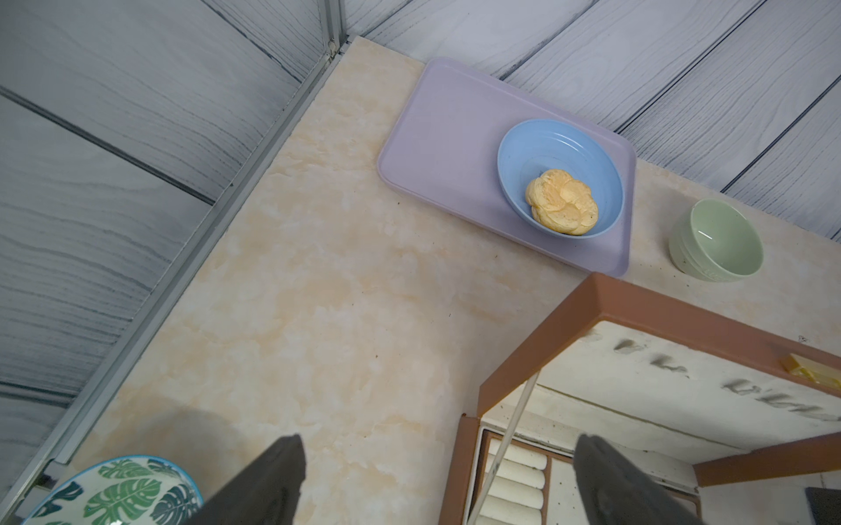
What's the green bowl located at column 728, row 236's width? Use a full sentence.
Side to side, the width of the green bowl located at column 728, row 236 is about 11.2cm.

